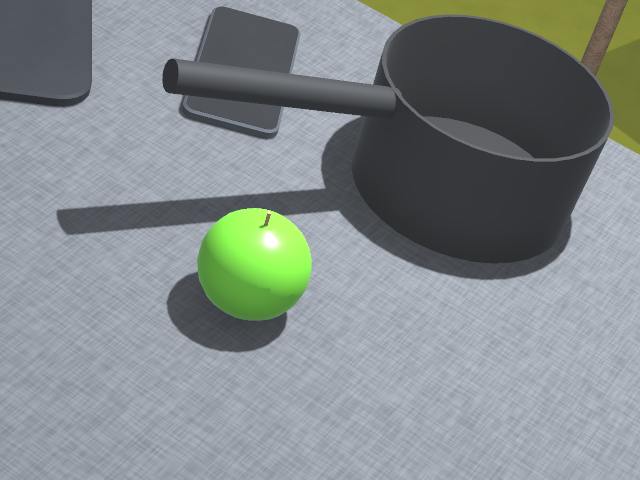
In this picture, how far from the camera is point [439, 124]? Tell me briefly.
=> Approximately 1.25 metres.
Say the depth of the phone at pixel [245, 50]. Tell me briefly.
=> Looks like 1.25 metres.
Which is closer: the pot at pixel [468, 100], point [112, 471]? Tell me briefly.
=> Point [112, 471].
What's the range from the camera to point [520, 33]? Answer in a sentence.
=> It's about 1.21 metres away.
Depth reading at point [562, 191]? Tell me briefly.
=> Somewhere near 1.12 metres.
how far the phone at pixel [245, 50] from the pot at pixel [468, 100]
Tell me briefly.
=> ~0.18 metres
